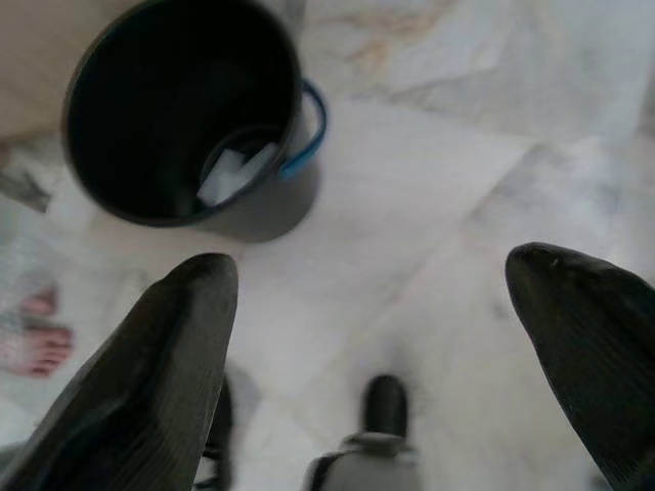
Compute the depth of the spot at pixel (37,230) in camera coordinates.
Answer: Approximately 810 millimetres
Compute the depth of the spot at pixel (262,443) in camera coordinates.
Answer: Approximately 671 millimetres
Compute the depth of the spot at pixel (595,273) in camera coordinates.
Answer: Approximately 72 millimetres
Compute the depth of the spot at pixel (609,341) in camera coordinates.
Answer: Approximately 65 millimetres
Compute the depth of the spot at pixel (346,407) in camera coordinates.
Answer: Approximately 657 millimetres
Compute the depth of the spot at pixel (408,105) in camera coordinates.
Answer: Approximately 697 millimetres
